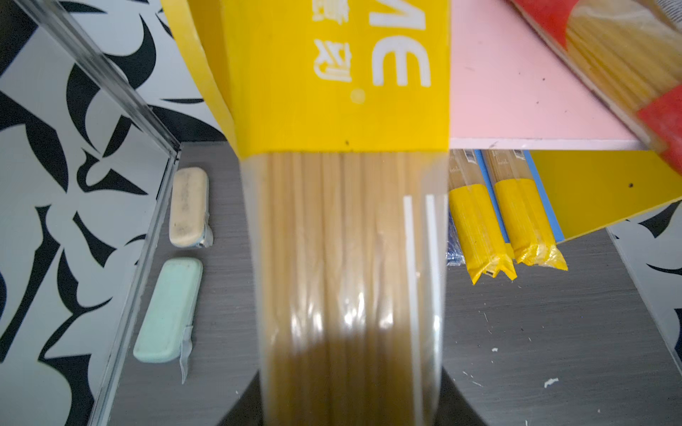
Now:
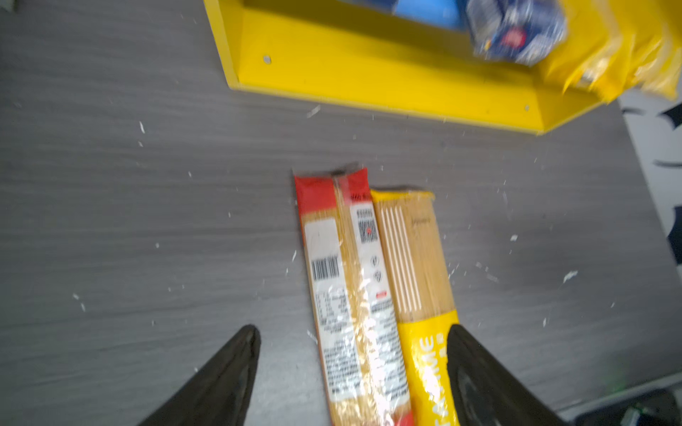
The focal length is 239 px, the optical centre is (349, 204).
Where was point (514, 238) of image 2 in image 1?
[495, 349]
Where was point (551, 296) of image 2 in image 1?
[533, 399]
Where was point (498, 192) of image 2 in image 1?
[480, 312]
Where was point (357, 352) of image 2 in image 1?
out of view
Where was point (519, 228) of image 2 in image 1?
[500, 340]
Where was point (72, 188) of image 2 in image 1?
[235, 332]
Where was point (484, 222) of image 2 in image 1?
[468, 338]
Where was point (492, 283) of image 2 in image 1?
[477, 387]
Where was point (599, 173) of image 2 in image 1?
[579, 286]
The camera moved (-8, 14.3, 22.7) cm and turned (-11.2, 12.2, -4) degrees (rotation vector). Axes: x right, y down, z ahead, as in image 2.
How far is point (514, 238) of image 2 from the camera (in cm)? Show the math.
Same point in image 1: (495, 349)
Lens distortion: small, but non-square pixels can throw off triangulation
Depth ≈ 35.6 cm
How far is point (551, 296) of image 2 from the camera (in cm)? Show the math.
Same point in image 1: (533, 399)
Lens distortion: small, but non-square pixels can throw off triangulation
Depth ≈ 35.1 cm
